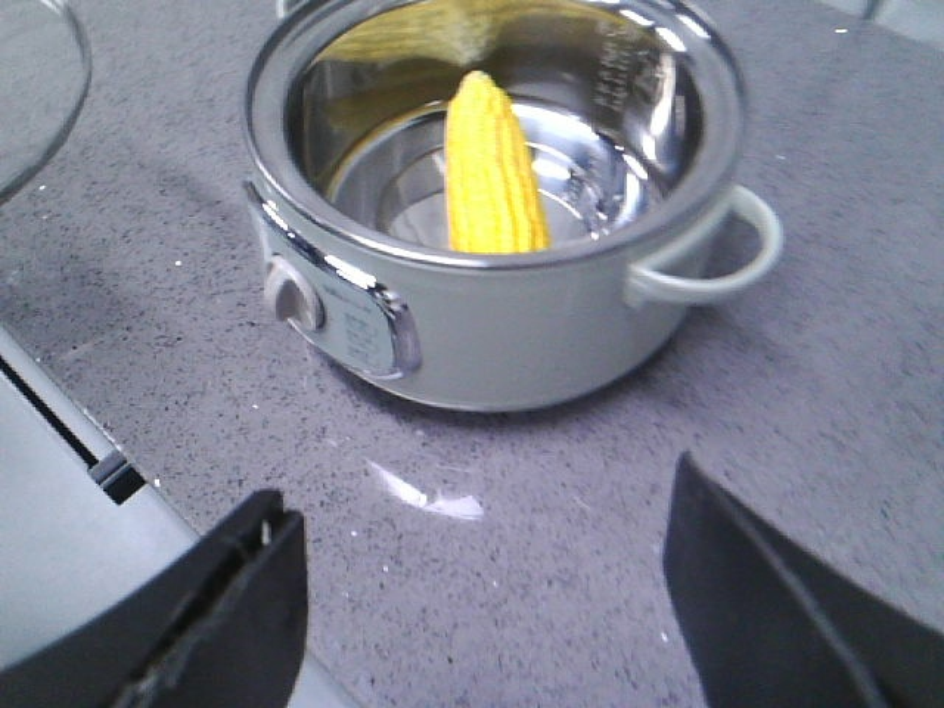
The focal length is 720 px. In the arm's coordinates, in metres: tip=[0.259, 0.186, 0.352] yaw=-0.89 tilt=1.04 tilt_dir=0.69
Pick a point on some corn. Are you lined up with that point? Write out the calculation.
Corn: pixel (491, 167)
Spot straight below the gripper: below the image
Error right in the image ≈ 0.006 m
Error up in the image ≈ 0.255 m
Image right, in the arm's axes = (cos(yaw), sin(yaw)) = (cos(-0.89), sin(-0.89)) = (0.629, -0.777)
Image up, in the arm's axes = (-sin(yaw), cos(yaw)) = (0.777, 0.629)
Move = error right × image right + error up × image up = 0.006 × (0.629, -0.777) + 0.255 × (0.777, 0.629) = (0.202, 0.156) m
Goal = tip + move = (0.259, 0.186) + (0.202, 0.156) = (0.461, 0.342) m
Length of the move = √(0.202² + 0.156²) = 0.255 m
Lined up (within 0.02 m)? 0.255 ≥ 0.02, so no
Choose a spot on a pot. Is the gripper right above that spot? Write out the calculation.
Pot: pixel (502, 332)
Spot straight below the gripper: below the image
Error right in the image ≈ 0.009 m
Error up in the image ≈ 0.149 m
Image right, in the arm's axes = (cos(yaw), sin(yaw)) = (cos(-0.89), sin(-0.89)) = (0.629, -0.777)
Image up, in the arm's axes = (-sin(yaw), cos(yaw)) = (0.777, 0.629)
Move = error right × image right + error up × image up = 0.009 × (0.629, -0.777) + 0.149 × (0.777, 0.629) = (0.121, 0.087) m
Goal = tip + move = (0.259, 0.186) + (0.121, 0.087) = (0.380, 0.273) m
Length of the move = √(0.121² + 0.087²) = 0.149 m
Lined up (within 0.02 m)? 0.149 ≥ 0.02, so no
